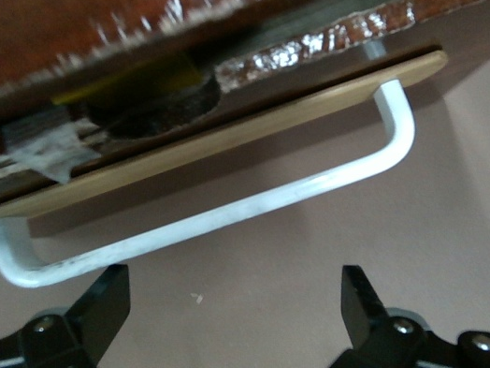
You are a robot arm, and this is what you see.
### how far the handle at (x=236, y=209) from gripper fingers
About 1.8 inches.

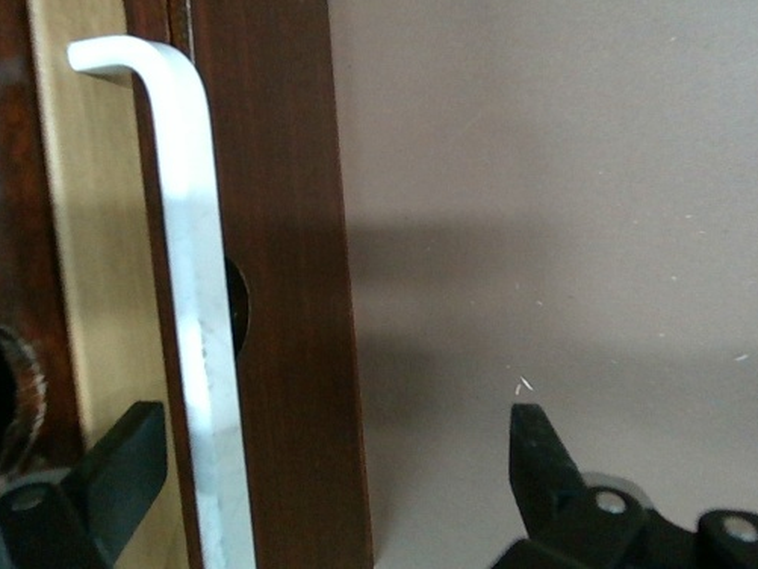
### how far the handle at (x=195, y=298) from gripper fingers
About 2.4 inches.

